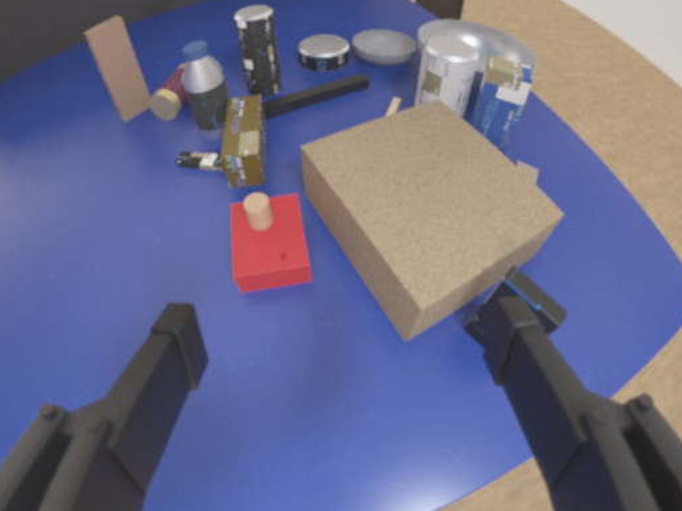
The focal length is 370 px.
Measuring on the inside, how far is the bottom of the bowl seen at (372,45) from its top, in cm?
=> 3.0 cm.
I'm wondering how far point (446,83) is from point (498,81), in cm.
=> 6.1 cm.
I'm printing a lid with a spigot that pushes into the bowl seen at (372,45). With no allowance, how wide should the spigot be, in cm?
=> 10.6 cm.
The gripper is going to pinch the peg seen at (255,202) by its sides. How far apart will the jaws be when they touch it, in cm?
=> 2.3 cm.
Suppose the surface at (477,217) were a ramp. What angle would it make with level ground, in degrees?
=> 0 deg.
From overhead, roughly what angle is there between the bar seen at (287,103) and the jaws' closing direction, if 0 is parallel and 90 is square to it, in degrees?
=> 27 deg.
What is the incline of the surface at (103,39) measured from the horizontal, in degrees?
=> 90 deg.
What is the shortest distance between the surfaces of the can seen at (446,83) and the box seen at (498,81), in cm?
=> 1.1 cm.
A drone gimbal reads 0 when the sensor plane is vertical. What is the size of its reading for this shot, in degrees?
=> 59 deg.
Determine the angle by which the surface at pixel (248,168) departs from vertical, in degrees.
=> 0 deg.
